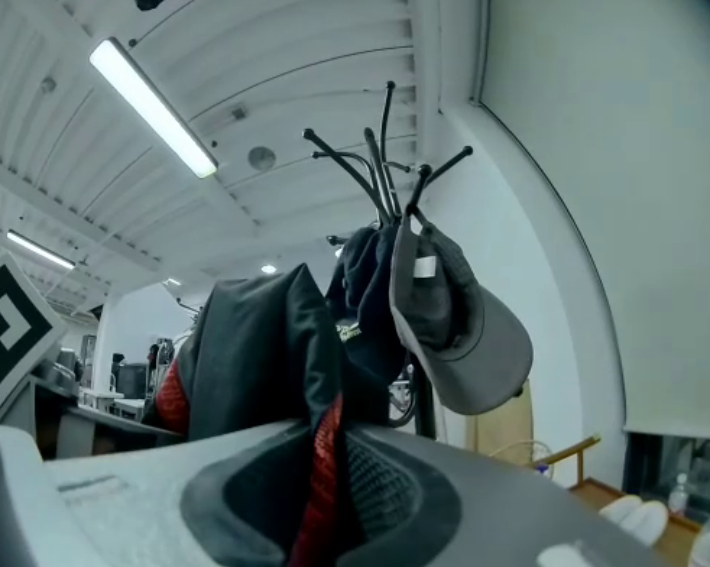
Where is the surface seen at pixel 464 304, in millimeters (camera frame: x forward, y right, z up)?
(305, 160, -28)

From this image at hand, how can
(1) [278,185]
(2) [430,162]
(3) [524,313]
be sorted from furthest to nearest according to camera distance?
(1) [278,185] → (2) [430,162] → (3) [524,313]

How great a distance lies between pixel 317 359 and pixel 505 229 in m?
1.181

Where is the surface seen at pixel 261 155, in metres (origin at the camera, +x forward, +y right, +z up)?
(1.359, -0.630, 0.920)

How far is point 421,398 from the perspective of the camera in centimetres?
28.8

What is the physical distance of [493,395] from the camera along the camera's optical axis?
0.653 feet

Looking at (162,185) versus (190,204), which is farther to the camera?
(190,204)

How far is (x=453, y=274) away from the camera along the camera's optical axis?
31.8cm

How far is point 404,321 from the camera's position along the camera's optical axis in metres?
0.250

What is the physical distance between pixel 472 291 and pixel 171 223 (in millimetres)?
3075

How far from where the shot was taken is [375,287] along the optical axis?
32.1 cm

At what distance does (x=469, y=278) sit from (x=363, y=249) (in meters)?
0.170

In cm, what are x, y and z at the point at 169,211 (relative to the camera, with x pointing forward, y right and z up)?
(191.8, -203.1, 87.6)

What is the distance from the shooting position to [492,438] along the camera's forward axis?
1.043 m

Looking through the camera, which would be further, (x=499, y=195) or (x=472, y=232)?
(x=472, y=232)

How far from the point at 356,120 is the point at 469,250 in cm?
131.4

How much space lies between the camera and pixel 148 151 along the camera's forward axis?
124.6 centimetres

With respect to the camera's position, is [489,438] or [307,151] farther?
[307,151]

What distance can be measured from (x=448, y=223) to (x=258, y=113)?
170.1 centimetres

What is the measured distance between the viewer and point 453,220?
161.7cm

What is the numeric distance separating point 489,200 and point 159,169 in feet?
8.358

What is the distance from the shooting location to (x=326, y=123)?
156.9cm

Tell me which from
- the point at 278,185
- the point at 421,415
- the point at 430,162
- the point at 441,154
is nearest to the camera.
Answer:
the point at 421,415
